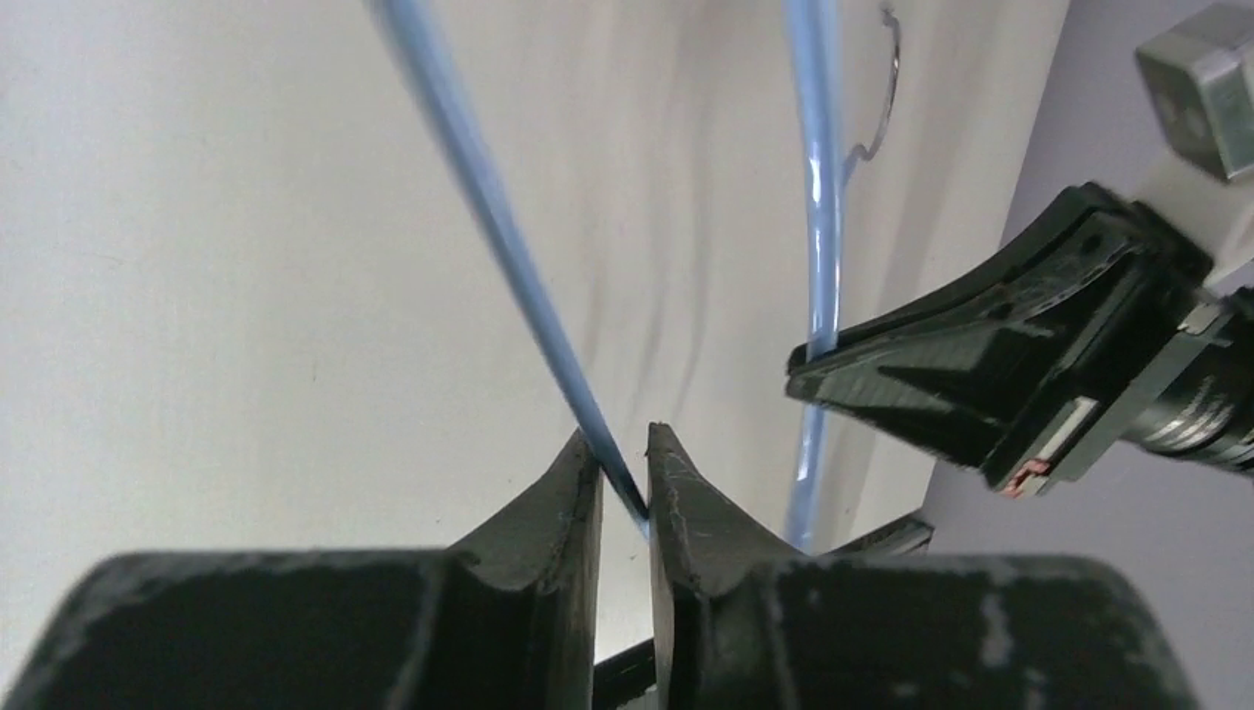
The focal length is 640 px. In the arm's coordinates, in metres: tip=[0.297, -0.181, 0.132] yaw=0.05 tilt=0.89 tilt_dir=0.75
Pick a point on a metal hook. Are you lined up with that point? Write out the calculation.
Metal hook: at (859, 154)
Where the gripper would land if lowered vertically: (393, 320)
Gap right in the image ≈ 0.338 m
Gap up in the image ≈ 0.045 m
Image right, in the arm's axes = (cos(yaw), sin(yaw)) = (cos(0.05), sin(0.05)) = (0.999, 0.050)
Image up, in the arm's axes = (-sin(yaw), cos(yaw)) = (-0.050, 0.999)
Move = gap right × image right + gap up × image up = 0.338 × (0.999, 0.050) + 0.045 × (-0.050, 0.999) = (0.335, 0.062) m
New position = tip + move = (0.297, -0.181) + (0.335, 0.062) = (0.632, -0.119) m
Distance to move = √(0.335² + 0.062²) = 0.341 m
Lined up (within 0.02 m)? 0.341 ≥ 0.02, so no
